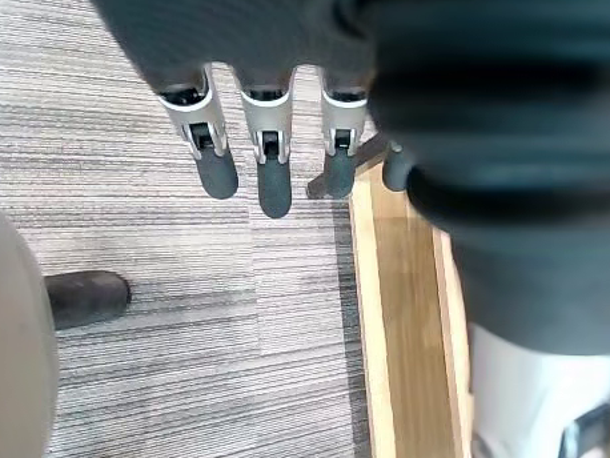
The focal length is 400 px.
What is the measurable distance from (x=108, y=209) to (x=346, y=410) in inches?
17.68

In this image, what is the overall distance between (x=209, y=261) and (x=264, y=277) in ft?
0.269

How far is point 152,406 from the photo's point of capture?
1.645ft

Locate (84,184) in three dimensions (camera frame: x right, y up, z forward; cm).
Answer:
(-27.3, 5.4, 50.9)

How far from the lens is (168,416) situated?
19.96 inches

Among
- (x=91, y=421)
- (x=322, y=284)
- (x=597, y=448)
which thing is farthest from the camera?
(x=322, y=284)

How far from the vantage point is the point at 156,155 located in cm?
54.8

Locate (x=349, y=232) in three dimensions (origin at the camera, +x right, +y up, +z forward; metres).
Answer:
(0.073, -0.006, 0.651)

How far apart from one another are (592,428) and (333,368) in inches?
22.63

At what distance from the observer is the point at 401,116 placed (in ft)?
0.197

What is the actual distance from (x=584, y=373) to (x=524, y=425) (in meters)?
0.014

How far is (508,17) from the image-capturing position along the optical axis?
0.047m

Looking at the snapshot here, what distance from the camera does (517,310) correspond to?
6.2 centimetres

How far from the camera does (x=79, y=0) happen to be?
1.761 ft

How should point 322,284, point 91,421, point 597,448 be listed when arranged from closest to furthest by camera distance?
point 597,448
point 91,421
point 322,284

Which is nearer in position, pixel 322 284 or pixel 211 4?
pixel 211 4

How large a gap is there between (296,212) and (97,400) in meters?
0.363

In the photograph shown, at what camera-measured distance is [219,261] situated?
0.561m

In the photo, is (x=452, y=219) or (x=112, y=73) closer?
(x=452, y=219)

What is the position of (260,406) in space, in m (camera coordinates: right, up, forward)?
(-0.063, -0.254, 0.556)

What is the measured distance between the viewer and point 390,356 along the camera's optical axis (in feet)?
1.738
